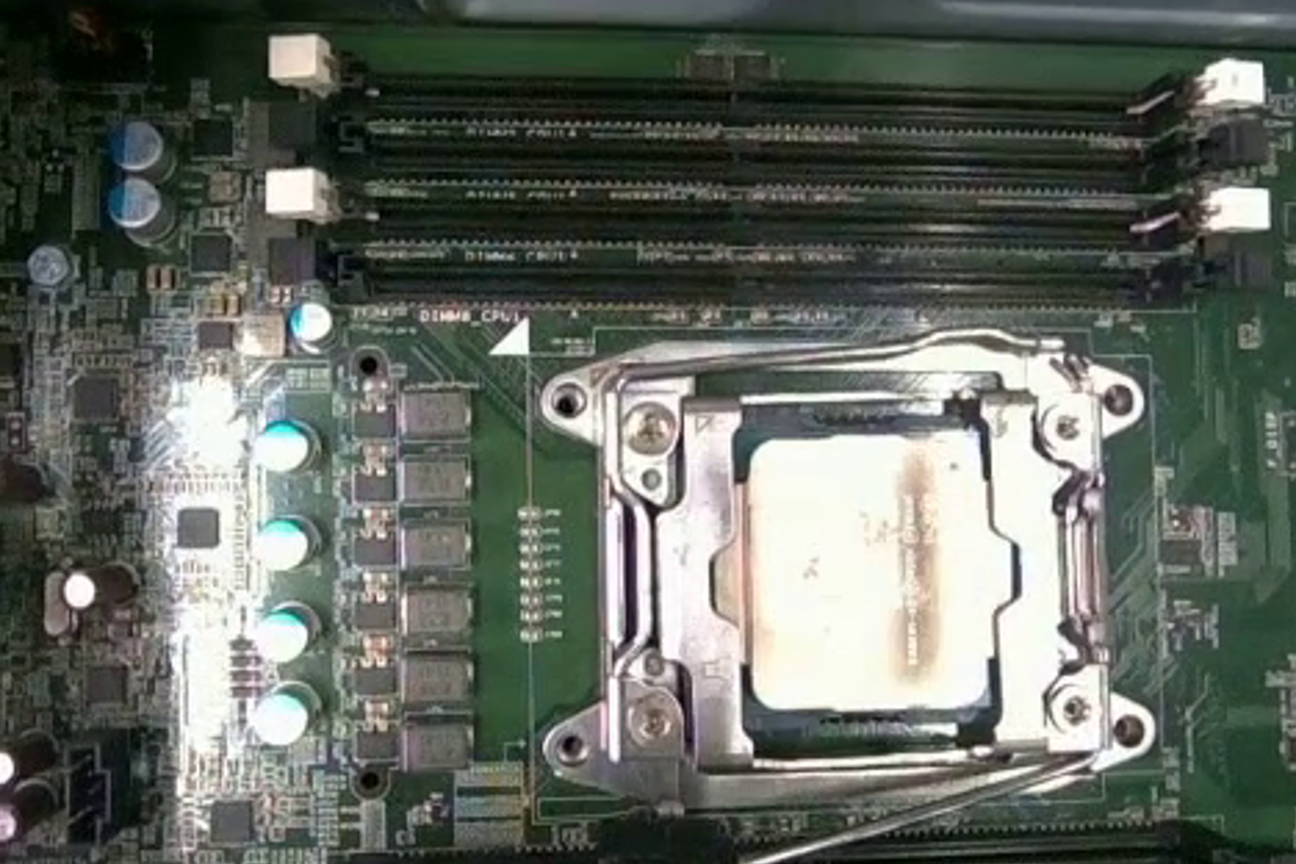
I'm curious how wide the cpu is. [m] A rough figure will do.
=> 0.05 m
Estimate depth: the cpu. [m] A rough figure will do.
=> 0.18 m
